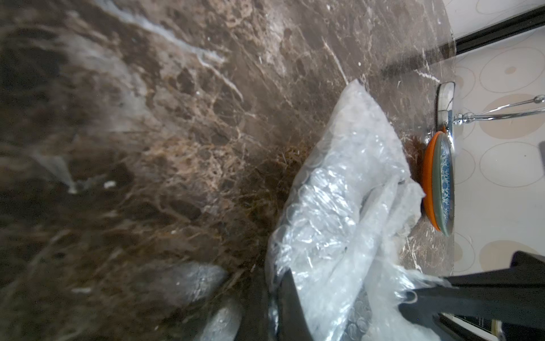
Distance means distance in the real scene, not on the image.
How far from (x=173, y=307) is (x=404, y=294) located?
0.423 feet

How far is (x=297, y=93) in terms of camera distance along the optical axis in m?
0.12

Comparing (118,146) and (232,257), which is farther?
(232,257)

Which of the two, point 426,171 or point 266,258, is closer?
point 266,258

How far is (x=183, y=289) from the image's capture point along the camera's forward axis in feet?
0.26

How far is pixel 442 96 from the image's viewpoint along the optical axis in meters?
0.36

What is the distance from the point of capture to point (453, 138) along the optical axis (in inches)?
14.30

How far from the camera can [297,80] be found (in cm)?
12.5

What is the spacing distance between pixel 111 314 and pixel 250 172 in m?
0.07

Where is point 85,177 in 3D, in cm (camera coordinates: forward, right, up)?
(6.2, -6.0, -0.2)

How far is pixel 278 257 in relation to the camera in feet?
0.28

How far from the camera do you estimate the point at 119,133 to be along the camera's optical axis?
0.222 ft

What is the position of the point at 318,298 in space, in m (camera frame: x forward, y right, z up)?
(0.099, 0.025, -0.062)

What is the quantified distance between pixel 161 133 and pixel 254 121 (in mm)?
46

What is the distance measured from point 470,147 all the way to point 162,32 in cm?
74.0

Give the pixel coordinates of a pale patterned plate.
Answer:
(443, 177)

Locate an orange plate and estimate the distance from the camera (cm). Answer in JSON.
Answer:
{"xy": [427, 171], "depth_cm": 27.0}

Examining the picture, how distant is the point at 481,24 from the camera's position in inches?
19.42

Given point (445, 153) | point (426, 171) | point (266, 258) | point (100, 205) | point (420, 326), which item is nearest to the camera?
point (100, 205)
